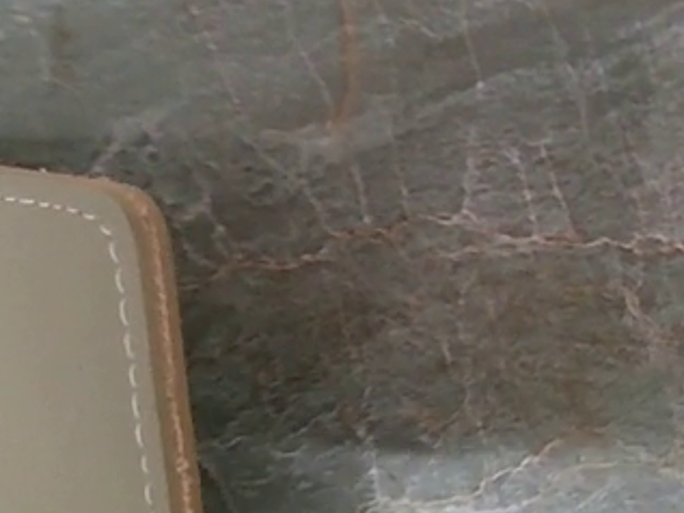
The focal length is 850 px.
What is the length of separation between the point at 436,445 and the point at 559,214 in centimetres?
3.8

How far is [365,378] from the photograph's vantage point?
12.2 centimetres

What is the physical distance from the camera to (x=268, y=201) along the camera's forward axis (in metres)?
0.12

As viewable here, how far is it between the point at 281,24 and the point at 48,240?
0.04 meters

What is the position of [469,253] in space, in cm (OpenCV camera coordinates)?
(1.8, 0.0, 11.6)

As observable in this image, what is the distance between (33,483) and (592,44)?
0.308 feet

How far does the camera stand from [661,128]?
0.11m

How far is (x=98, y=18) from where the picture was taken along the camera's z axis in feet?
0.40

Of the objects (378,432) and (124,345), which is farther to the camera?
(378,432)

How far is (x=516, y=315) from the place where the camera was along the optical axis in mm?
116

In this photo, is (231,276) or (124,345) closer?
(124,345)

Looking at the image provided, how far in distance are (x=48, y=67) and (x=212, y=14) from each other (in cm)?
2.5

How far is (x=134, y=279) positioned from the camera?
101 millimetres

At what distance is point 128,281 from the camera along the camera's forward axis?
0.333 ft

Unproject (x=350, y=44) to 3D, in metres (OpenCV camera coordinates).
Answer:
(0.001, -0.028, 0.115)

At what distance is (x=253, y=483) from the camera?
0.425 ft

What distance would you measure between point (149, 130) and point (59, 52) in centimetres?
1.6

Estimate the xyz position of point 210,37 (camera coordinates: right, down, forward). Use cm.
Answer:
(-1.7, -2.9, 11.9)

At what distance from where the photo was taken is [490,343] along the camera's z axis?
118 millimetres
